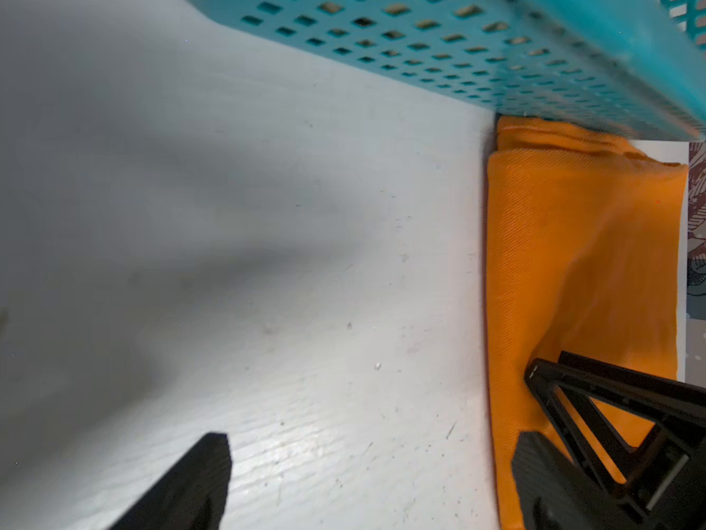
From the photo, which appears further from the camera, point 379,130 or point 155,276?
point 379,130

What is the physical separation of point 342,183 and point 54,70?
9.0cm

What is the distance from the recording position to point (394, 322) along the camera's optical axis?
165 mm

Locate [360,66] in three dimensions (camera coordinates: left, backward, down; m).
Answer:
(-0.004, -0.141, -0.076)

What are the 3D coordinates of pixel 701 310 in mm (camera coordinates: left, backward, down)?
(-531, -507, 65)

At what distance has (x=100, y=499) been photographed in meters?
0.109

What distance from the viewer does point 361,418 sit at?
6.22 inches

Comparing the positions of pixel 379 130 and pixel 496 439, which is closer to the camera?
pixel 379 130

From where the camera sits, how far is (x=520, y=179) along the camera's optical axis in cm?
18.3

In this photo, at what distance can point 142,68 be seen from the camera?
0.104 metres

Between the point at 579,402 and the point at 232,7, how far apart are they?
0.230 m

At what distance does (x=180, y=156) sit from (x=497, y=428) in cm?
20.7

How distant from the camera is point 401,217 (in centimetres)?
16.3

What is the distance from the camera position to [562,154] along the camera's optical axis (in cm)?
19.2

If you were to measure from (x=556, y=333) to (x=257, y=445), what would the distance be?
0.587 ft

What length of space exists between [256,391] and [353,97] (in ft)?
0.371

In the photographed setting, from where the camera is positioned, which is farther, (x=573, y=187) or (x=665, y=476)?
(x=573, y=187)

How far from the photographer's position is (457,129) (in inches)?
7.10

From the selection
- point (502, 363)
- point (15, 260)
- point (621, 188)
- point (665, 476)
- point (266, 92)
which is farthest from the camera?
point (621, 188)

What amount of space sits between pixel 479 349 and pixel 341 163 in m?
0.128

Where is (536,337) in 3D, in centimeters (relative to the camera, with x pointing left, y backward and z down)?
(-10.8, -20.4, 4.0)

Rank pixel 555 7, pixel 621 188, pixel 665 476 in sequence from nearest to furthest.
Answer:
pixel 555 7
pixel 665 476
pixel 621 188

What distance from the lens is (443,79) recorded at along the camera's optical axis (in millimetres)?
141
